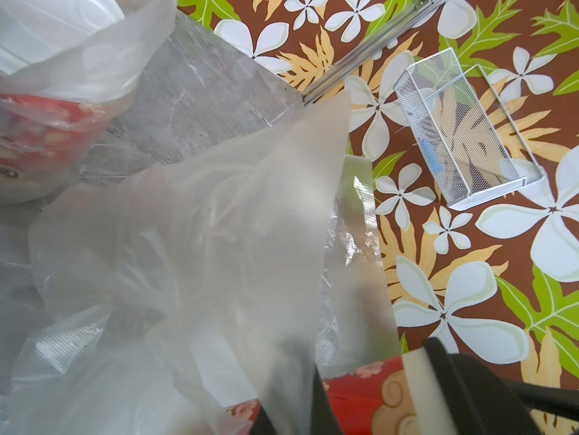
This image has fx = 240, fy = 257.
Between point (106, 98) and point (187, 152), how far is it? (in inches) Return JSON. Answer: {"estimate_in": 9.3}
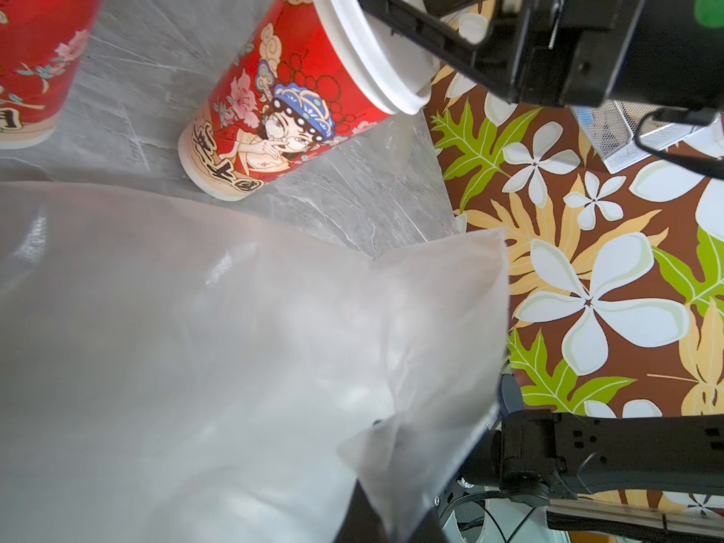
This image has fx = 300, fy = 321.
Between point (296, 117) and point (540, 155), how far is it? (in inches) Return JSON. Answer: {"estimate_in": 23.2}
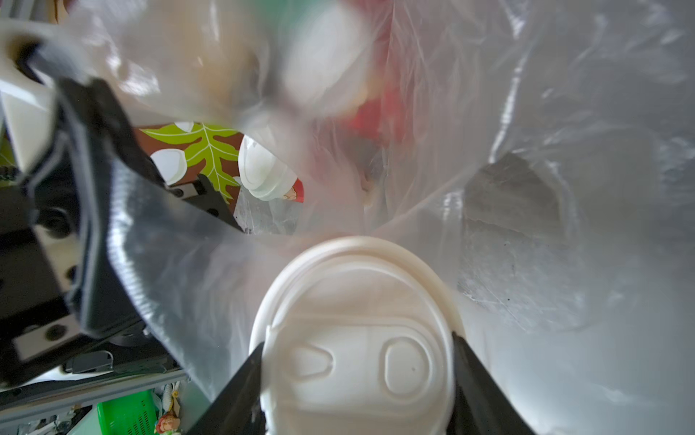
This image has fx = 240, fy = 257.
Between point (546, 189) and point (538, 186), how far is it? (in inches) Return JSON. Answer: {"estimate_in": 0.3}
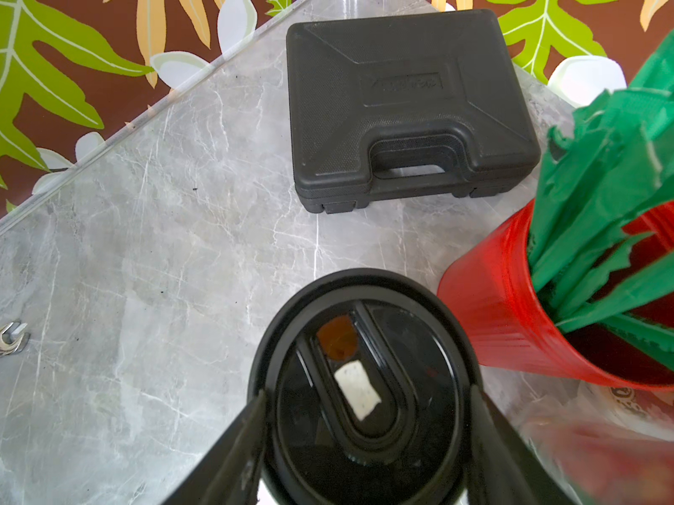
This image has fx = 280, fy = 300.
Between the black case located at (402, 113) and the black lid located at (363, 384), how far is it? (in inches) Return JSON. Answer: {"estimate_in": 9.4}
